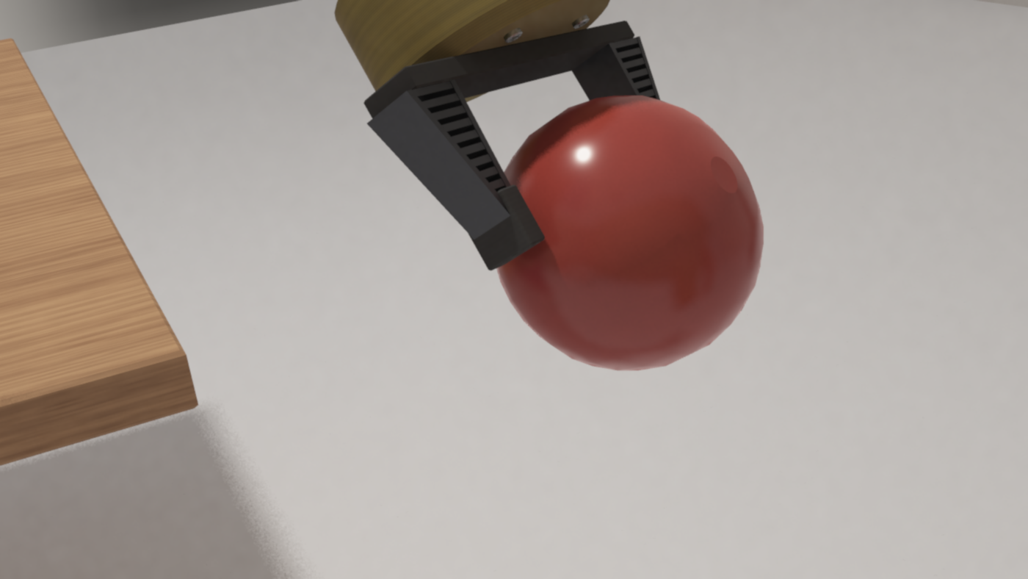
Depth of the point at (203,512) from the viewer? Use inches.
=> 62
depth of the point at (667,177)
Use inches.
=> 12
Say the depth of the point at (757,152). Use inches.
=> 105
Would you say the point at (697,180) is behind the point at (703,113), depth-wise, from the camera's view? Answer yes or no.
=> no
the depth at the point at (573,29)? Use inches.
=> 14
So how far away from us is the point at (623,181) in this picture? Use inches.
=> 12
